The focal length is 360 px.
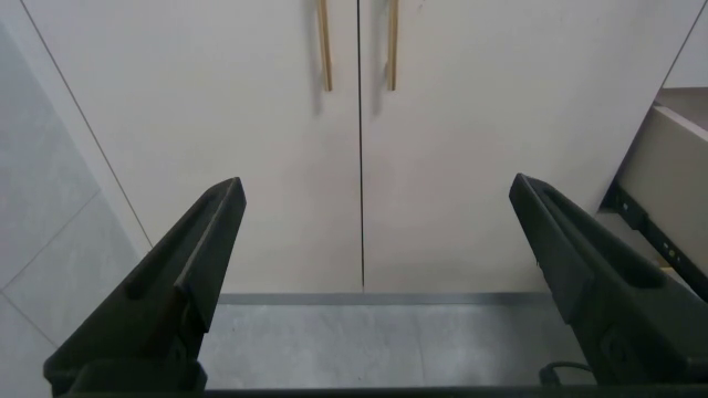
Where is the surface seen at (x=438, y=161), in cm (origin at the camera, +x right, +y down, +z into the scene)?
(12.9, -6.4, 54.6)

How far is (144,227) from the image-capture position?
631 mm

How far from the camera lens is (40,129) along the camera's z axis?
1.570 feet

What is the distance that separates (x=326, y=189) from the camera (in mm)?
582

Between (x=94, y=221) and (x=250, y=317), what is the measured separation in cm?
37.9

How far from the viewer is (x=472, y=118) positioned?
500mm

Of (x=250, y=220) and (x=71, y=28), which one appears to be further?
(x=250, y=220)

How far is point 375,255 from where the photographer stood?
26.82 inches

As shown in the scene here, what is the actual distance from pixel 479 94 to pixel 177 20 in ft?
1.27

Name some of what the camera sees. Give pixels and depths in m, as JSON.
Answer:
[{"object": "cabinet doors", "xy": [360, 132], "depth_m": 0.520}]

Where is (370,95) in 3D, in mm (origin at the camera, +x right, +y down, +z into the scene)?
(23, -145, 482)

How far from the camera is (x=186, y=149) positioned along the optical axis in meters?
0.54

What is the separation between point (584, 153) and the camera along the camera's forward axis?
531 mm

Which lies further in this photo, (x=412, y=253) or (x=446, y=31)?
(x=412, y=253)

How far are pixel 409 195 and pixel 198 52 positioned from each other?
0.36 m

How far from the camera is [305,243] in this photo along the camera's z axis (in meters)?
0.66

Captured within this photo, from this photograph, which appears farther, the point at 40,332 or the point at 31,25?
the point at 40,332

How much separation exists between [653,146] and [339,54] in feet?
1.48
